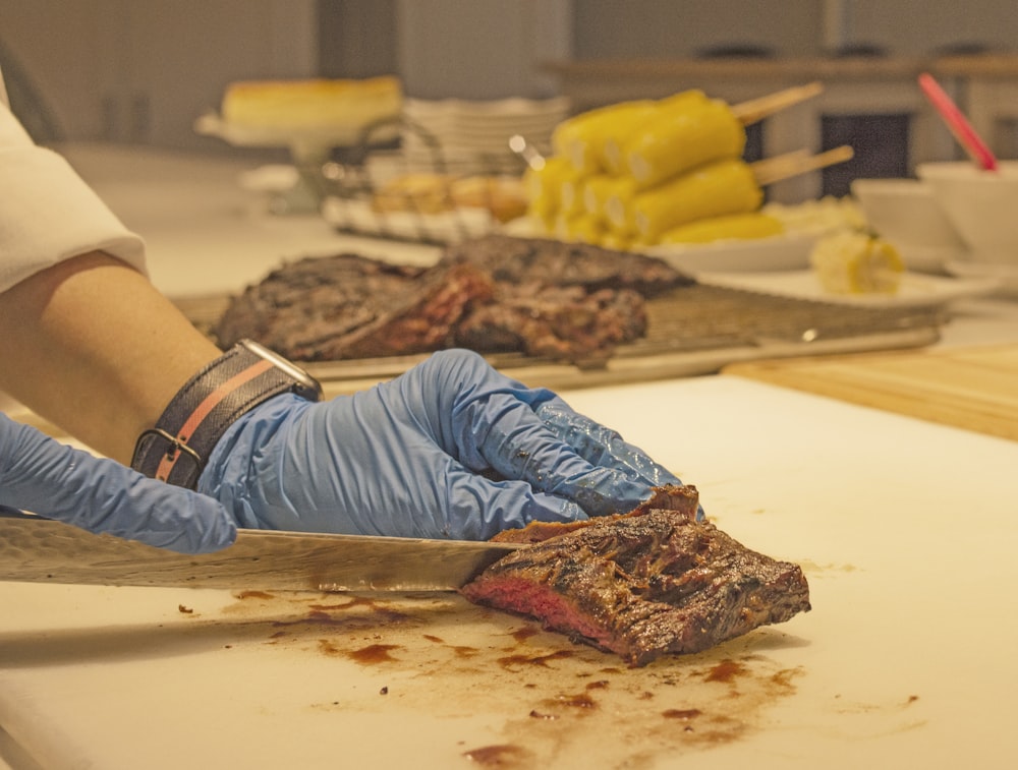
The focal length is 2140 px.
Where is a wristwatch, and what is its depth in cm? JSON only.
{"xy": [215, 409], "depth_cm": 83.5}
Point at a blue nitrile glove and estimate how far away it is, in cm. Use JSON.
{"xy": [427, 460], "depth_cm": 80.1}
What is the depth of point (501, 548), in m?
0.771
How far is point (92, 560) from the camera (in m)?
0.740
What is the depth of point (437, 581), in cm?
77.8
